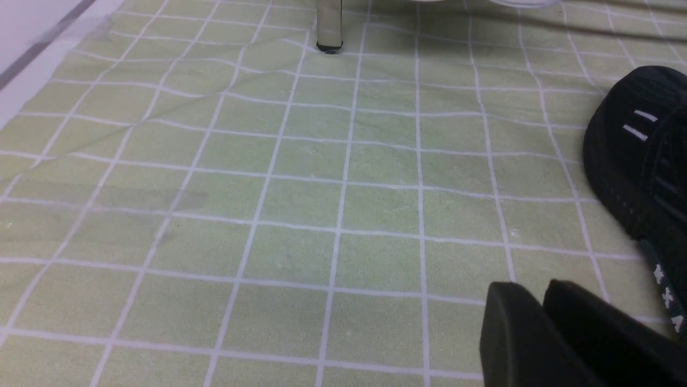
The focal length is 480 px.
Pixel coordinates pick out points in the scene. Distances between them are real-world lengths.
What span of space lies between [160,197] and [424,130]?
0.19 m

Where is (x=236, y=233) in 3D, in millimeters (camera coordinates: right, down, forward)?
(-65, 19, 283)

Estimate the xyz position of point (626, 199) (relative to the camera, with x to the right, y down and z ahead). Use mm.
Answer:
(166, 0, 289)

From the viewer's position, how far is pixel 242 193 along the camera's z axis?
12.10 inches

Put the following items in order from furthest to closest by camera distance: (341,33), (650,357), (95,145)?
1. (341,33)
2. (95,145)
3. (650,357)

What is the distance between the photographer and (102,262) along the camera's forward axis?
10.41 inches

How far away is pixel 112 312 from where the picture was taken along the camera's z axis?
243 millimetres

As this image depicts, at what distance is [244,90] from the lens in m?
0.39

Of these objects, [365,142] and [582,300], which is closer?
[582,300]

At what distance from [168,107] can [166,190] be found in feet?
0.31

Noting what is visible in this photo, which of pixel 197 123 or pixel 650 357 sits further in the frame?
pixel 197 123

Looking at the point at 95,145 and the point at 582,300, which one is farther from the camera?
the point at 95,145

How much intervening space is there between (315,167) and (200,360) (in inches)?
5.80

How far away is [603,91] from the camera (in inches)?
16.32

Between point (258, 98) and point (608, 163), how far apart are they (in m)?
0.26

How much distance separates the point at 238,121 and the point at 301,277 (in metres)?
0.15

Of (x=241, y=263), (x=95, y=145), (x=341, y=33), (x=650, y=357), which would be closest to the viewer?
(x=650, y=357)

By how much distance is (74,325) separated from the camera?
0.776 ft

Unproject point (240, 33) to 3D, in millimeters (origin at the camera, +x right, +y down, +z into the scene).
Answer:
(-103, -159, 466)

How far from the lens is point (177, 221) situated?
288 mm

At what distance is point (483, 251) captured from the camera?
28.0cm

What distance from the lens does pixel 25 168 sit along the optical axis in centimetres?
31.7

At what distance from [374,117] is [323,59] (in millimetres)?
97
